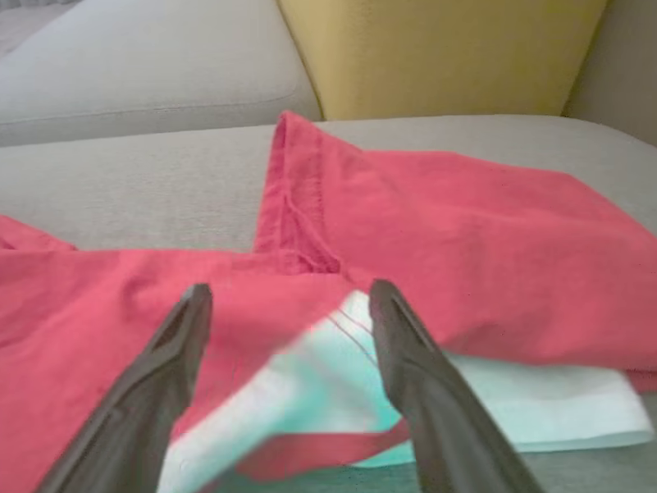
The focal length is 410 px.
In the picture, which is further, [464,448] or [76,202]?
[76,202]

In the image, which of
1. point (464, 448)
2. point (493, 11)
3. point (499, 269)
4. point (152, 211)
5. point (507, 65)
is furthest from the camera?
point (507, 65)

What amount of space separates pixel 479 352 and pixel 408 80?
1.348 ft

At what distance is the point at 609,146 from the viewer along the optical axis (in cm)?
37.5

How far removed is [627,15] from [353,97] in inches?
12.18

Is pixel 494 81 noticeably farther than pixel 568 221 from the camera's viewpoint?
Yes

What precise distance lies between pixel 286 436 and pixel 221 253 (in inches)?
3.27

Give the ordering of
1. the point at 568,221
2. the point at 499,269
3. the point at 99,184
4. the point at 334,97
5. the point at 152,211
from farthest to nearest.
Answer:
the point at 334,97 > the point at 99,184 > the point at 152,211 > the point at 568,221 > the point at 499,269

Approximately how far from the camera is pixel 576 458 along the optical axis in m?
0.158

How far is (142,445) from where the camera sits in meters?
0.064

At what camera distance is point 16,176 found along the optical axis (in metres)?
0.290

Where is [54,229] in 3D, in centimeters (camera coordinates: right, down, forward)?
(-17.0, -1.1, 23.4)

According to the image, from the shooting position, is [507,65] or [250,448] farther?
[507,65]

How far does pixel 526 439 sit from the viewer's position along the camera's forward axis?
0.514 feet

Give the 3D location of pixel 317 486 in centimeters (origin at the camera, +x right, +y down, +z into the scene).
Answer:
(-0.4, 8.7, 14.2)

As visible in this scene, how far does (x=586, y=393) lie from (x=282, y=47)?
0.687 m

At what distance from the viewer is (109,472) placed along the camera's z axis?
0.185ft

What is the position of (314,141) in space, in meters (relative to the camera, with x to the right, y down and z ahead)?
(-0.007, -0.049, 0.192)

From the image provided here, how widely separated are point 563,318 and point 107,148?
1.132 feet

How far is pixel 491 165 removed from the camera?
23.5cm

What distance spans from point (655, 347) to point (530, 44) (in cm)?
43.2

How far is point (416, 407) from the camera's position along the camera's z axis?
0.078 metres

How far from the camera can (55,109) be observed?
49.7 cm
